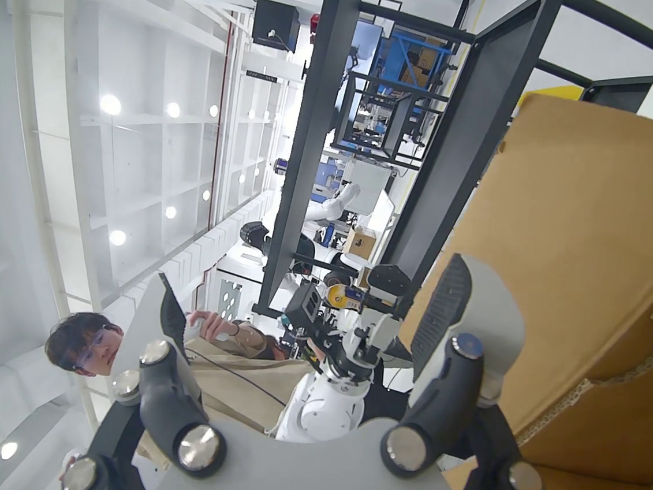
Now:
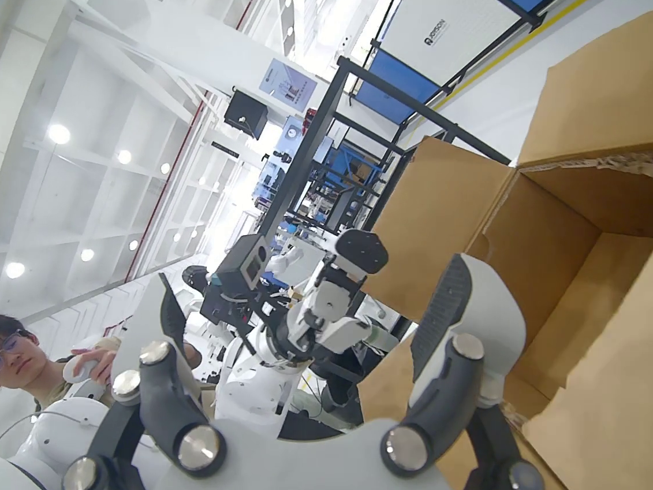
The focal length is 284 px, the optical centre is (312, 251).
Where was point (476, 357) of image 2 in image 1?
on the gripper
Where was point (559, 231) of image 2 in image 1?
out of view
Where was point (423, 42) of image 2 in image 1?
out of view
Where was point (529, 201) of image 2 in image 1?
out of view
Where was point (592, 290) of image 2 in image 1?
out of view
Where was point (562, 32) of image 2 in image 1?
out of view
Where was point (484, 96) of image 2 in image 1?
out of view
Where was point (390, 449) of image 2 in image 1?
on the gripper
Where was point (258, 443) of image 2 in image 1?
on the gripper
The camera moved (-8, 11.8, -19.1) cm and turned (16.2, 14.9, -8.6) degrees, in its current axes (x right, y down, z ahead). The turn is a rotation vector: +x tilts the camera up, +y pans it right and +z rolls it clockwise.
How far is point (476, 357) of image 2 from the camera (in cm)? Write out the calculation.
Same point in image 1: it moves with the camera, so can't triangulate
Depth ≈ 6.9 cm
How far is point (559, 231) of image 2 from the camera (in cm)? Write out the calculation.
Same point in image 1: out of view, so can't triangulate
Depth ≈ 33.6 cm
